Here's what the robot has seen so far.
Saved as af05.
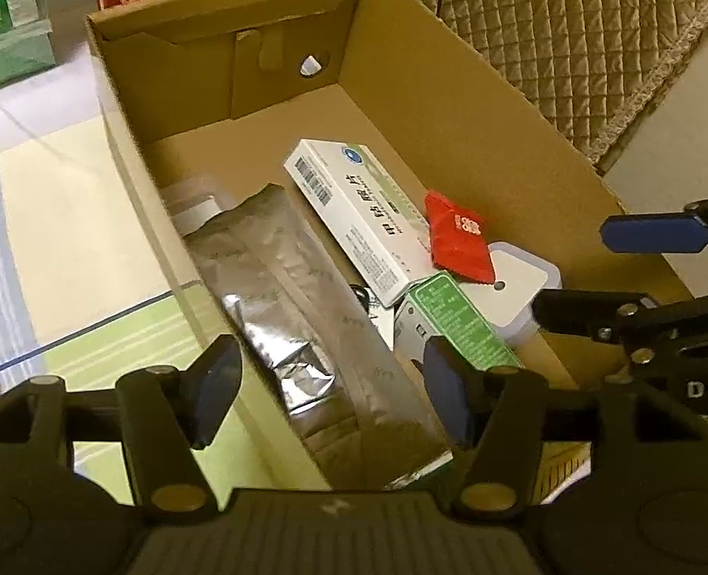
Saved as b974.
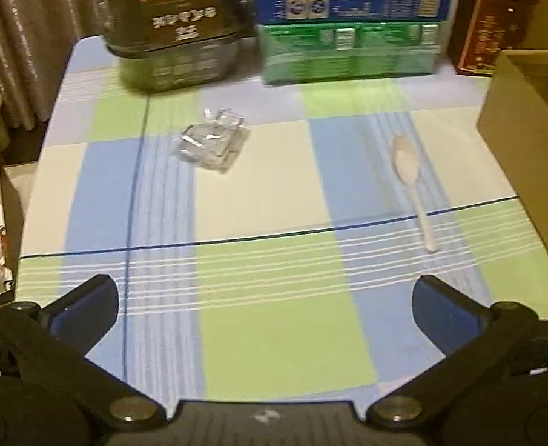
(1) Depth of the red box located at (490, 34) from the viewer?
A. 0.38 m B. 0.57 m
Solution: B.
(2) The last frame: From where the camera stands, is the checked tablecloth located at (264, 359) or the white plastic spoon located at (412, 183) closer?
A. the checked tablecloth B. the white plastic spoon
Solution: A.
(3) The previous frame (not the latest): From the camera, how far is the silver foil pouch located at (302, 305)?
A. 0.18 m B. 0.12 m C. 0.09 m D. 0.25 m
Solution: D.
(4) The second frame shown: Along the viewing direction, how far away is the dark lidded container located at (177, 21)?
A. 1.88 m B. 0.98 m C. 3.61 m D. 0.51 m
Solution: D.
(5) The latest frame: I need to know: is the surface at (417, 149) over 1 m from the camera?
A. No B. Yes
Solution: A.
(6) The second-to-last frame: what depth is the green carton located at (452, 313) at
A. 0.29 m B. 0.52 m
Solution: A.
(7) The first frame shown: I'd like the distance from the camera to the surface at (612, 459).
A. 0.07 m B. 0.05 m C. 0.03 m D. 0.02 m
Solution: A.
